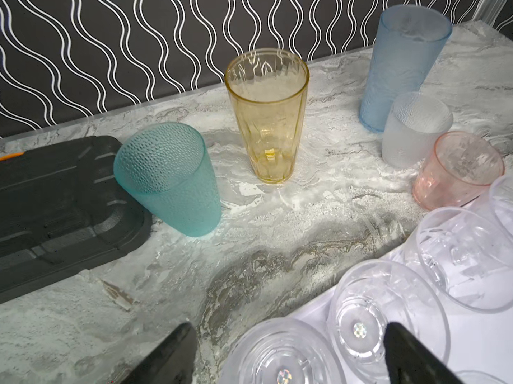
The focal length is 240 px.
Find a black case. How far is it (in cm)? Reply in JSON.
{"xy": [46, 218], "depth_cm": 23.6}
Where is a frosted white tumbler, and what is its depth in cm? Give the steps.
Position in the image: (420, 117)
Opposite edges: (386, 122), (435, 140)
Apparent size = √((435 - 386)² + (140 - 122)²) = 52 px
True size ≈ 6.1 cm
Distance from the camera = focal length · true size / apparent size = 240 · 6.1 / 52 = 28.2 cm
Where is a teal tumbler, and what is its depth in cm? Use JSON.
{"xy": [164, 172], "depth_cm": 26.0}
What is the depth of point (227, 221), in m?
0.311
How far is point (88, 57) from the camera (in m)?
0.376
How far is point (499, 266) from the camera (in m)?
0.208
